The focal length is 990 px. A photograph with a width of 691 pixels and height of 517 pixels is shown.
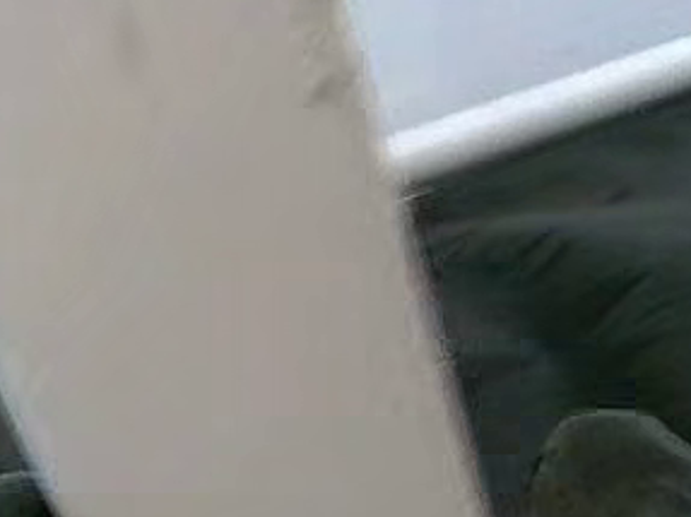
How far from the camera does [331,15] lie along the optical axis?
0.227ft

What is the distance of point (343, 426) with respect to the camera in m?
0.078

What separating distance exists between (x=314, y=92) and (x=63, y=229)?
0.020m

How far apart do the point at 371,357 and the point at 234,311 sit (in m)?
0.011

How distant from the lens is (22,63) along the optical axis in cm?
6.6

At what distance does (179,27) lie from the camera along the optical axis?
2.63 inches

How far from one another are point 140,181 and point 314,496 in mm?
29

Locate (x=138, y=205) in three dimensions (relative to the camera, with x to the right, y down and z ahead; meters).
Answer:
(-0.015, -0.004, 0.070)

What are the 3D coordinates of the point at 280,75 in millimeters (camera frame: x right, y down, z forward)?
(-5, -12, 69)

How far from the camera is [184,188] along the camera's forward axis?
7.0cm

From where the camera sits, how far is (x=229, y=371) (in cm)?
7.4

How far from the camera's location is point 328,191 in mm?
72

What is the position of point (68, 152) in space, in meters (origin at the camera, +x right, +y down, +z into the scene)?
(-0.019, -0.007, 0.068)

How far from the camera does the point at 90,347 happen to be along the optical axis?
7.2 cm

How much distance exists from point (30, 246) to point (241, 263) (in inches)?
0.61

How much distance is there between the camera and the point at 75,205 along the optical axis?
0.069 meters

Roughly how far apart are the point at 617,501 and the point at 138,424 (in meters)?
0.043
